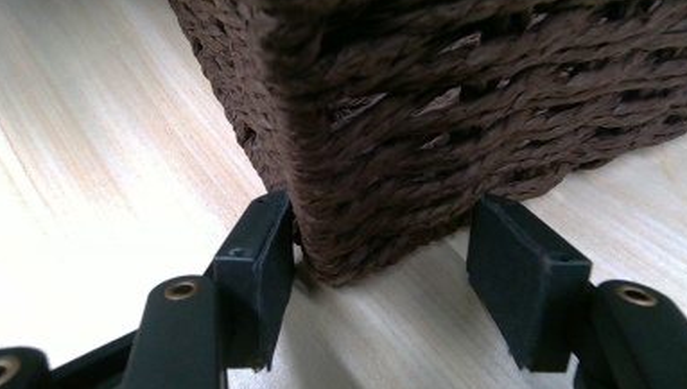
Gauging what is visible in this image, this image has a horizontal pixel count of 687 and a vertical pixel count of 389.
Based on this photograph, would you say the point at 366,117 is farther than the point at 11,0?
No

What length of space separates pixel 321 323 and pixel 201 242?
42mm

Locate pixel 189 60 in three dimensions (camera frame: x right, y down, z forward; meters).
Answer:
(-0.061, -0.054, 0.154)

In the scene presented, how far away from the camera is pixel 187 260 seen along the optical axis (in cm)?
11.0

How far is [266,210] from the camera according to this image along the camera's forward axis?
0.081m

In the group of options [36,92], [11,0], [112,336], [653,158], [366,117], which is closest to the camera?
[366,117]

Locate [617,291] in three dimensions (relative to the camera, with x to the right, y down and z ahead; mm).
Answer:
(44, 15, 61)

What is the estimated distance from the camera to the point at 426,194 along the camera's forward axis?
0.077 metres

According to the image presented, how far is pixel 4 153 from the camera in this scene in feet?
0.437

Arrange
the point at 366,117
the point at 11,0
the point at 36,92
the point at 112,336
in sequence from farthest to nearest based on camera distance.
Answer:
the point at 11,0 → the point at 36,92 → the point at 112,336 → the point at 366,117

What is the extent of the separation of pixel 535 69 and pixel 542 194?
0.190ft

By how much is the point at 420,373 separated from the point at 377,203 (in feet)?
0.161

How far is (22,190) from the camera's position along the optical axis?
4.91 inches

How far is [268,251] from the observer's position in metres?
0.068

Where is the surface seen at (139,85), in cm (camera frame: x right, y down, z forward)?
(-7.8, -4.2, 14.8)

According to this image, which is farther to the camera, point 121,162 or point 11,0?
point 11,0

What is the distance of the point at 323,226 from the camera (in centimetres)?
6.8

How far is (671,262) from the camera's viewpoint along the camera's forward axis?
10.8cm

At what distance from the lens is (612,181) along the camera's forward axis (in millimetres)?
121

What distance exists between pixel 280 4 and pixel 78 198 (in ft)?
0.383

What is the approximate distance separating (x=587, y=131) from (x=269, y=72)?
3.07 inches
